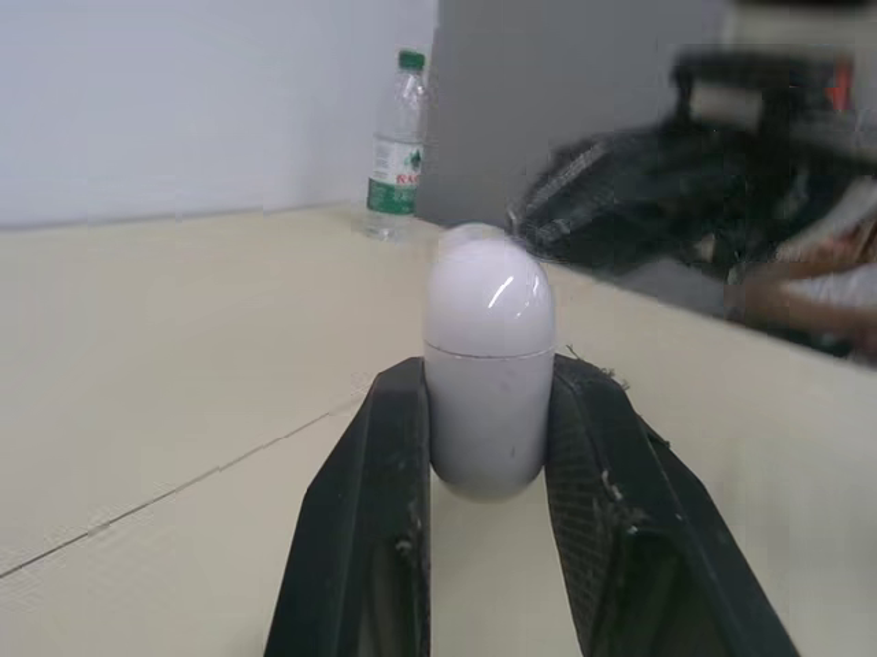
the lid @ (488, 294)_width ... 18 mm.
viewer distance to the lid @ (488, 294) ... 76 mm.
